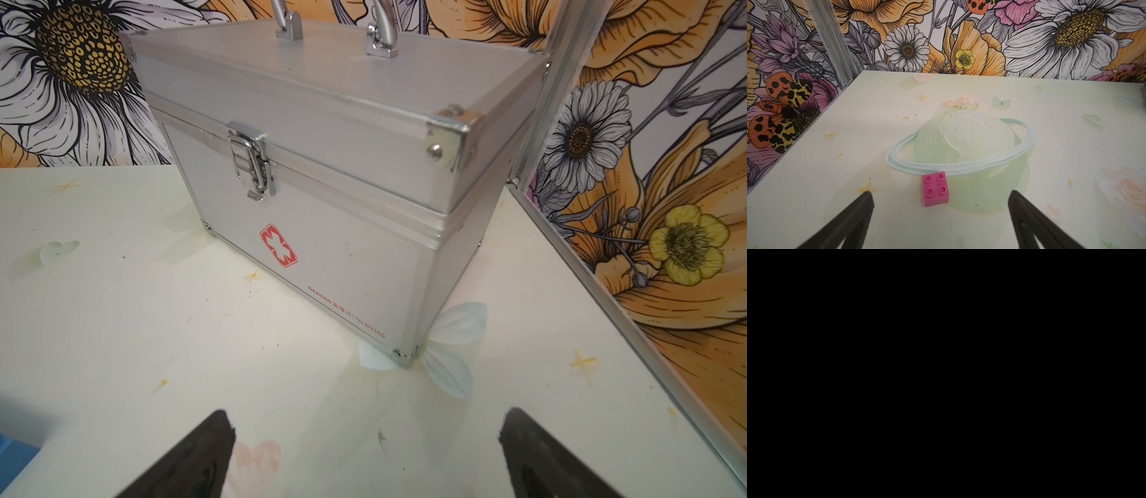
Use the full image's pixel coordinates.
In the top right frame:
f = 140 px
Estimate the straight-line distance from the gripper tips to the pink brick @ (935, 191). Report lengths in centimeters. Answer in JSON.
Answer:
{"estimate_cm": 8.2}
